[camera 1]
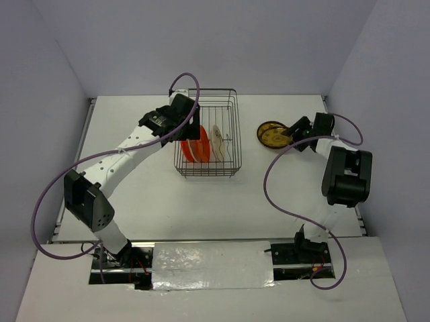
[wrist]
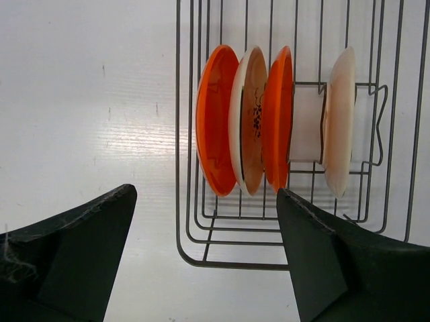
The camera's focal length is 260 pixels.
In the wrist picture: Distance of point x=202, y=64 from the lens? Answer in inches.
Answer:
13.5 in
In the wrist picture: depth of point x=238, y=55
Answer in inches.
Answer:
13.3 in
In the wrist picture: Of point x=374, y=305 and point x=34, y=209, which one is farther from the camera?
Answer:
point x=34, y=209
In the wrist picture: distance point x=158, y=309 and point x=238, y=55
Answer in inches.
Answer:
14.4 in
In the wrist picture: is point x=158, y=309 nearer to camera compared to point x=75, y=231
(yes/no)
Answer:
no
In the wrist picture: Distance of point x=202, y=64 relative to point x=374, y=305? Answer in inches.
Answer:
13.0 in
